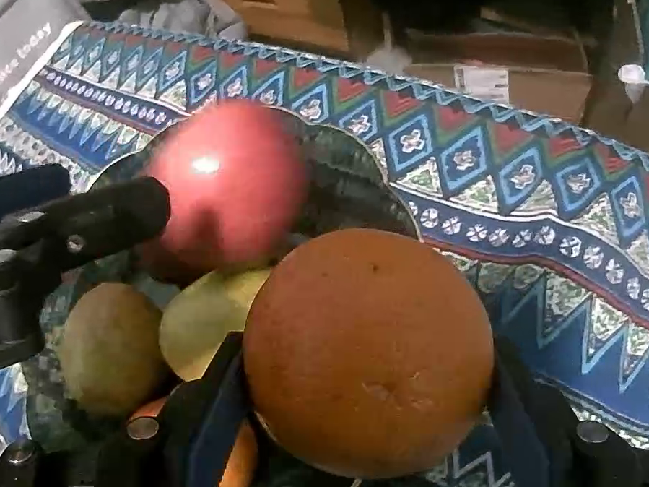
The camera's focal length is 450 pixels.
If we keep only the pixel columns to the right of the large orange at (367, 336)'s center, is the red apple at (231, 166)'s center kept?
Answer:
no
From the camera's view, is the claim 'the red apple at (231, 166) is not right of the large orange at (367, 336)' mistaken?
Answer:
no
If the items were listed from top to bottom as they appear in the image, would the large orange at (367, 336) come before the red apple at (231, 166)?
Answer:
no
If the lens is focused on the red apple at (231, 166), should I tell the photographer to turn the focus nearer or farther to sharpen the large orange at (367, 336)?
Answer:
nearer
